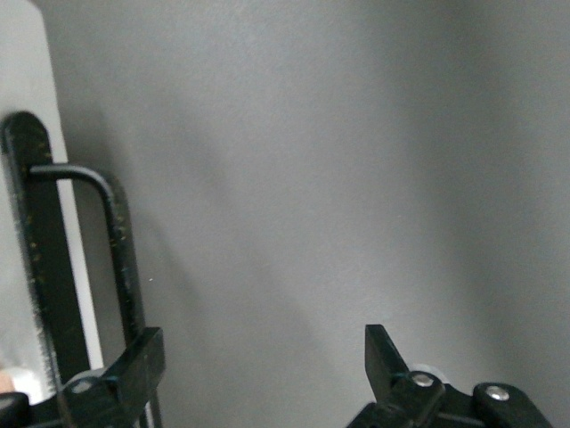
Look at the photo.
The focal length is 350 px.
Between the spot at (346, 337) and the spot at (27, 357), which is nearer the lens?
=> the spot at (27, 357)
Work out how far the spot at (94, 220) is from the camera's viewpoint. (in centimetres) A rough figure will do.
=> 28 cm
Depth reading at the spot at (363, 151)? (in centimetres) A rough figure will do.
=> 30 cm
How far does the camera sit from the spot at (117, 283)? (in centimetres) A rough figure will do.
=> 15 cm
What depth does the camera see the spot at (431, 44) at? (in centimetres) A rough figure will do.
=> 29 cm
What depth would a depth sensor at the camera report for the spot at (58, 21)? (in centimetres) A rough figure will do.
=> 26 cm
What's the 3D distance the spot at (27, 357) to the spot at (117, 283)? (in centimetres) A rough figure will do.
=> 4 cm
